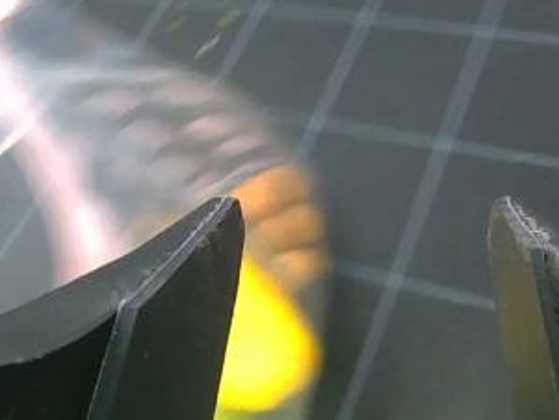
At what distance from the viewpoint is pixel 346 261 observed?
493 millimetres

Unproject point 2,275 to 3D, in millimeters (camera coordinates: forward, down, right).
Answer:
(590, 48, -208)

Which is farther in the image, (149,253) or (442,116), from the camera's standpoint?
(442,116)

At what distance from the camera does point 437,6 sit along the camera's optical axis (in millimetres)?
575

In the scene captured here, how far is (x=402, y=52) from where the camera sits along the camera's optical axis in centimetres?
56.4

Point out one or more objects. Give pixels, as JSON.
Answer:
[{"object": "bag", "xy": [132, 155]}]

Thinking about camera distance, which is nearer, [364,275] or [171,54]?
[364,275]

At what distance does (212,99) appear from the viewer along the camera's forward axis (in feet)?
1.985

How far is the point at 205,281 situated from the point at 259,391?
0.807 feet

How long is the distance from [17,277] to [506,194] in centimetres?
36.9

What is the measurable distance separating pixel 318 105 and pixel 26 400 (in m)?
0.514

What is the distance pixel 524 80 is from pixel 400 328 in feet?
0.670

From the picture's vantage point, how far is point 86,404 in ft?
0.256

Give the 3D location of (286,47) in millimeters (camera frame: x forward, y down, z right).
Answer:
(610, -138, 7)

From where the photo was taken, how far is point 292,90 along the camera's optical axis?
22.98 inches

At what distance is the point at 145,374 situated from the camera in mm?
96

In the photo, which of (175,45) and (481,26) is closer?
(481,26)

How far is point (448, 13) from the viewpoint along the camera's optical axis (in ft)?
1.860
